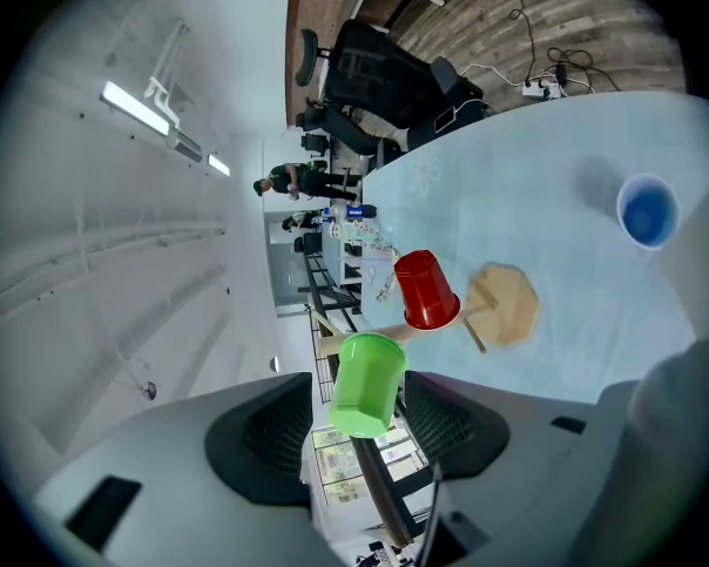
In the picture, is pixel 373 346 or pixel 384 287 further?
pixel 384 287

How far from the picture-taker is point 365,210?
78.2cm

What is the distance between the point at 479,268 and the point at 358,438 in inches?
27.37

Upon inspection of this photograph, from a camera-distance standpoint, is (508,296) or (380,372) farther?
(508,296)

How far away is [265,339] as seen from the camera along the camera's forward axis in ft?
19.88

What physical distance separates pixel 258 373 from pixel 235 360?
5.567ft

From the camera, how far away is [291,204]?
5.06 m

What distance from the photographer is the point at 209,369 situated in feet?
11.12

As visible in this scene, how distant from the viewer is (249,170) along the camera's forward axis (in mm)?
4302

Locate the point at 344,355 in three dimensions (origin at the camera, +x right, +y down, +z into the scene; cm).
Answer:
(-1.0, 7.0, 16.7)

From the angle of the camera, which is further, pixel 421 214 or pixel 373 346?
pixel 421 214

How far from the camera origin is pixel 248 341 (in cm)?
581.2

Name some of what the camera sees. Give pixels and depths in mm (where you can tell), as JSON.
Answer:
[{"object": "wooden mug tree", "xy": [504, 305], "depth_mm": 274}, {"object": "blue cup", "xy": [647, 214]}, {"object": "green cup", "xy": [369, 383], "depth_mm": 129}, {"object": "red cup", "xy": [427, 291], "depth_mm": 181}]

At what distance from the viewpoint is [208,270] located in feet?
13.36

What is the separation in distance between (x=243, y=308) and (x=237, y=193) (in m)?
3.67

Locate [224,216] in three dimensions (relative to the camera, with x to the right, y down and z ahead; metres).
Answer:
(-3.880, -2.004, 4.508)

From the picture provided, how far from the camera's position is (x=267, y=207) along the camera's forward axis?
485.3 centimetres

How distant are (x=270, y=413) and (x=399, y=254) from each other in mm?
641
